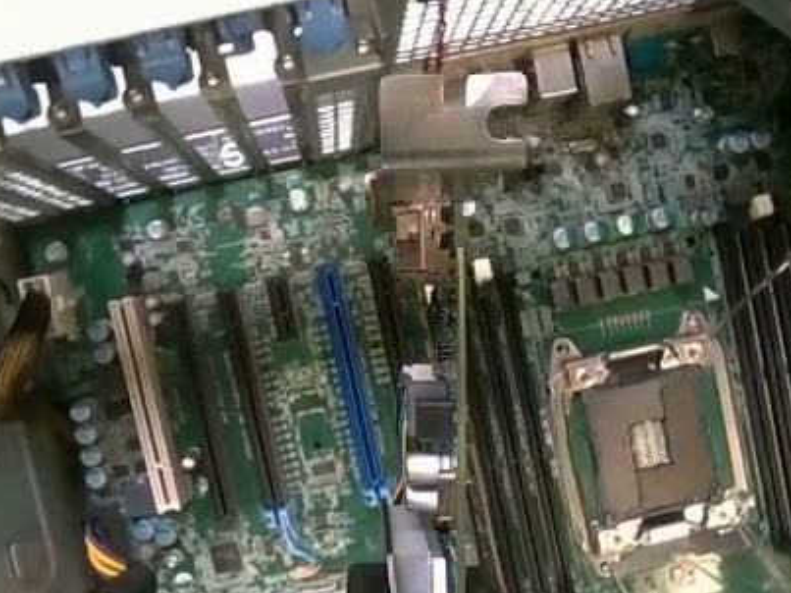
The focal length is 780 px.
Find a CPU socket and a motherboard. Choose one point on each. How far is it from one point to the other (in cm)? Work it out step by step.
CPU socket: at (646, 429), depth ~ 31.9 cm
Motherboard: at (240, 330), depth ~ 30.4 cm
Gap in the image plane ~ 17.0 cm
Depth gap = 31.9 - 30.4 = 1.5 cm
Distance = sqrt(gap in the image plane**2 + depth gap**2) = sqrt(17.0**2 + 1.5**2) = 17.1 cm
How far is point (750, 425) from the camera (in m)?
0.322
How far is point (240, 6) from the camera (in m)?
0.161
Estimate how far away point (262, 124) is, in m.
0.239
